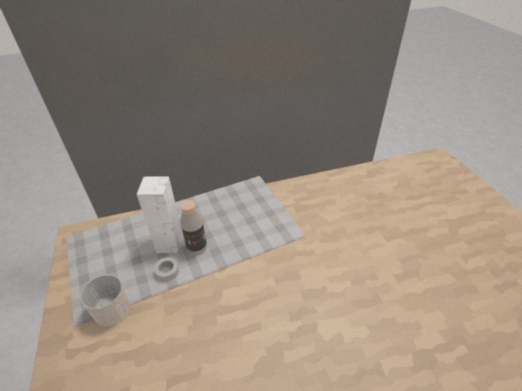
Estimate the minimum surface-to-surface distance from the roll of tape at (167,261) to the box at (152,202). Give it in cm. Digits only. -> 2.7
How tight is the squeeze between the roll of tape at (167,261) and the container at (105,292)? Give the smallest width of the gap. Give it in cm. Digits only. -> 6.8
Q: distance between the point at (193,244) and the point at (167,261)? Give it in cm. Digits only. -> 6.7
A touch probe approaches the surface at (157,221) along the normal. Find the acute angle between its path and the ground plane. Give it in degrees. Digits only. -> 0
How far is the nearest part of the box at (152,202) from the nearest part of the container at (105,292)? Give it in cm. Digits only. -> 11.6
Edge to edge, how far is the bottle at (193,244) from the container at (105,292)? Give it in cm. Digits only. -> 15.5
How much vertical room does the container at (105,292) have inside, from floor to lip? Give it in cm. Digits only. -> 6.0
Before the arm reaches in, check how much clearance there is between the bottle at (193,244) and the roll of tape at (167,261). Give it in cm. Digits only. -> 3.8
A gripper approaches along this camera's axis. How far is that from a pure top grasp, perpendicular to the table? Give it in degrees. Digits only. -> 48
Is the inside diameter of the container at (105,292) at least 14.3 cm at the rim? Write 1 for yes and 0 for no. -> 0
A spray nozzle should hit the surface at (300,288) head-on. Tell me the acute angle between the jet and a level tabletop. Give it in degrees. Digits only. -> 90
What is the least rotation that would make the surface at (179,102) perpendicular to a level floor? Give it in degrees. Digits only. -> 0
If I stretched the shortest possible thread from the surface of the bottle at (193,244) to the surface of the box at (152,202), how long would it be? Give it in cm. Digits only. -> 1.5
